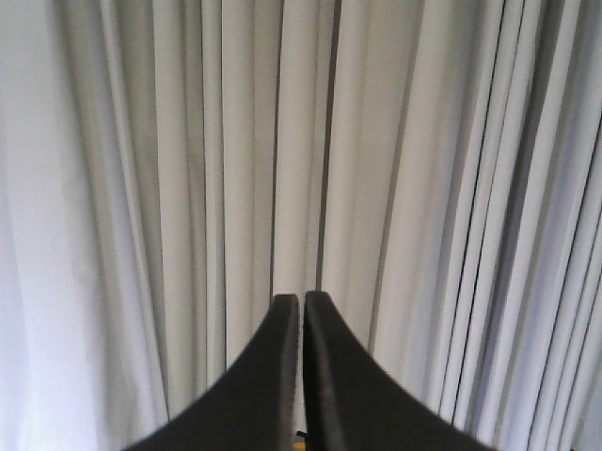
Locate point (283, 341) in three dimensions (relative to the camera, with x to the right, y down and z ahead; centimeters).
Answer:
(-0.4, 2.6, 9.1)

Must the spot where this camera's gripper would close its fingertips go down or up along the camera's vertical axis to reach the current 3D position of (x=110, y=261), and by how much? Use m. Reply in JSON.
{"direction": "down", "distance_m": 0.076}

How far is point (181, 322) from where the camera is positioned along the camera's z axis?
1.06 meters

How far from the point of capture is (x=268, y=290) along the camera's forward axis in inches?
42.70

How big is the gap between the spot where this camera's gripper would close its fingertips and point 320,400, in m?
0.04

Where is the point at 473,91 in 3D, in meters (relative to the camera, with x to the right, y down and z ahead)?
(0.329, -0.229, 0.903)

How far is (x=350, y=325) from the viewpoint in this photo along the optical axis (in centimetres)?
109.9

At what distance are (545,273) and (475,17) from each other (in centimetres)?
55.7

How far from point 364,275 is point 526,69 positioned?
529mm

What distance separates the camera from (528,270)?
102.0 centimetres

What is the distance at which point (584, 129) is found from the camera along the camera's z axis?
0.92 meters

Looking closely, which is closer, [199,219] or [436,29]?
[436,29]

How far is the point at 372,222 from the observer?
3.367 feet

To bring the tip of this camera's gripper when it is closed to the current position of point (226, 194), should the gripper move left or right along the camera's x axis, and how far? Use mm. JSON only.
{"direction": "left", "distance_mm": 155}

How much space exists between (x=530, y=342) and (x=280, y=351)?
3.795 feet

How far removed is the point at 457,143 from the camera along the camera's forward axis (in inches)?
38.01

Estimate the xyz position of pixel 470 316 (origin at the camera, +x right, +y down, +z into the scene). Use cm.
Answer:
(37.1, 23.4, 103.4)

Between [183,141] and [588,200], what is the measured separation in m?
0.83

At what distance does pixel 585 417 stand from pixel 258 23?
1.21m

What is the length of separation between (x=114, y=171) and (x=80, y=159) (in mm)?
78

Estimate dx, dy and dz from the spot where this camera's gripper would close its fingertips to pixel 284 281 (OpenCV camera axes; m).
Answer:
(-0.040, 0.129, 0.917)

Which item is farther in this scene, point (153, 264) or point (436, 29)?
point (153, 264)

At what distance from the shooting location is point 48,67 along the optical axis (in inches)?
31.93

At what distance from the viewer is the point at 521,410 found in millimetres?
1133

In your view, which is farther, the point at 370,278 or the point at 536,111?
the point at 370,278
